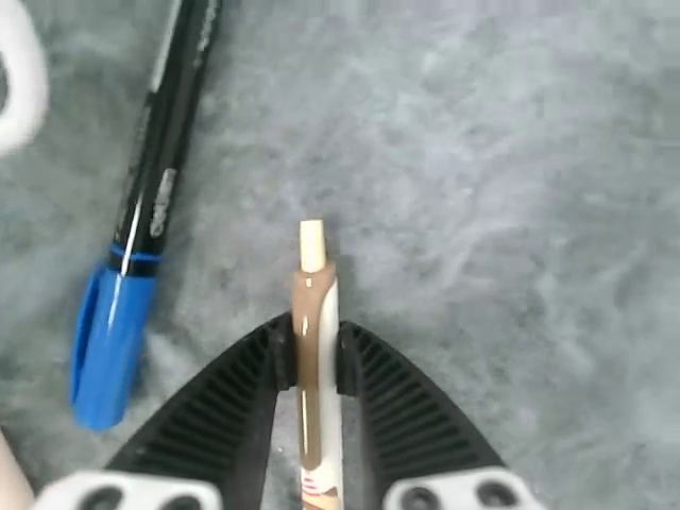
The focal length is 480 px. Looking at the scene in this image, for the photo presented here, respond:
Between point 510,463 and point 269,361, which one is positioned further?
point 510,463

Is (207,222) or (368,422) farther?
(207,222)

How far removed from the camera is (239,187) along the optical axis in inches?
4.69

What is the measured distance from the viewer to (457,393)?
0.426 feet

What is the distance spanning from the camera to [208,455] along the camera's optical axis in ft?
0.279

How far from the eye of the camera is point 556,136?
0.390 ft

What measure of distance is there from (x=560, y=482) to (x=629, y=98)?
4.12 inches

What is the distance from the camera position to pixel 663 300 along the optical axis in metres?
0.127

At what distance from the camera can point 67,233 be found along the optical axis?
0.120 metres

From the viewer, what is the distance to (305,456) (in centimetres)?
12.1

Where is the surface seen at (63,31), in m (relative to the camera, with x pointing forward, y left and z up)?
(0.111, 0.067, 0.052)

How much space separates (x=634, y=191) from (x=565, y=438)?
69mm

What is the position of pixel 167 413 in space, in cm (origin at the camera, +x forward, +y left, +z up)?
(9.0, 3.4, -2.9)

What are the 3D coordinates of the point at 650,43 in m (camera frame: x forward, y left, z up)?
(0.115, -0.073, 0.051)

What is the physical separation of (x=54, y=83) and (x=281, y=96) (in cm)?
5.3

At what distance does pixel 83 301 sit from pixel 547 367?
0.396 feet

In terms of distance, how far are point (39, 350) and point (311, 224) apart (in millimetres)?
79

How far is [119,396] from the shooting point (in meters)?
0.121

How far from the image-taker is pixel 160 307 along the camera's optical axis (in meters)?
0.124

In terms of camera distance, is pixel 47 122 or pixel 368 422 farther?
pixel 47 122
